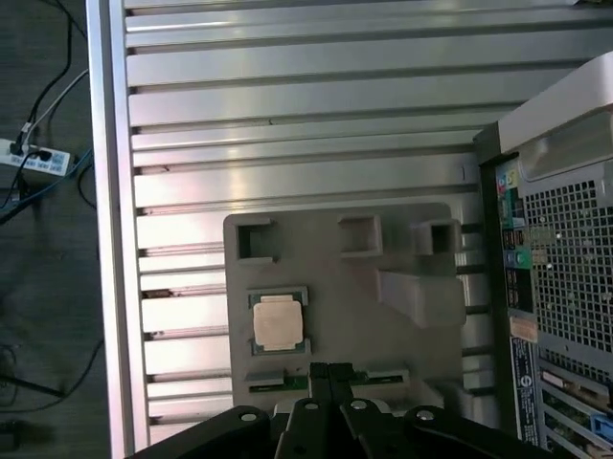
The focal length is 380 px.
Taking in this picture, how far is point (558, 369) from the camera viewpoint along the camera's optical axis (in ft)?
0.985

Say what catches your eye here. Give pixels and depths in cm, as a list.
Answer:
- case wall (565,277): 27.0 cm
- cpu (279,321): 33.9 cm
- tray (326,257): 35.7 cm

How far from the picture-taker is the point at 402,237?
36.0cm

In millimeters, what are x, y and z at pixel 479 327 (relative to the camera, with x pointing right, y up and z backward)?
(168, -89, -364)

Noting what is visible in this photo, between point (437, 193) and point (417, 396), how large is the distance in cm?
19.4

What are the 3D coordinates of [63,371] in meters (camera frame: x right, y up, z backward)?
(-0.733, -0.416, -1.141)

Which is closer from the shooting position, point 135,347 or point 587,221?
point 587,221

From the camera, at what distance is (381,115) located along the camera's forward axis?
373 millimetres

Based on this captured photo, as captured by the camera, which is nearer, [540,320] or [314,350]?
[540,320]

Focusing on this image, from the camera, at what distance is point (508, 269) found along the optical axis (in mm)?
342

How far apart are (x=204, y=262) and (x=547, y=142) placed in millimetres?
302

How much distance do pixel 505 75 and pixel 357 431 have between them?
0.392 meters

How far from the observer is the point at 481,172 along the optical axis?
13.88 inches

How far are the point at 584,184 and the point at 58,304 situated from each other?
1.320 m

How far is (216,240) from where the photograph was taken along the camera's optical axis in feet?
1.186

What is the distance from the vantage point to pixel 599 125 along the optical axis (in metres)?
0.225

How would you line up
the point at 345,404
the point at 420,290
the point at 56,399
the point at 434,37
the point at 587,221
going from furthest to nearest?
1. the point at 56,399
2. the point at 434,37
3. the point at 587,221
4. the point at 420,290
5. the point at 345,404

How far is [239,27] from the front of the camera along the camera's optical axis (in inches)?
14.58
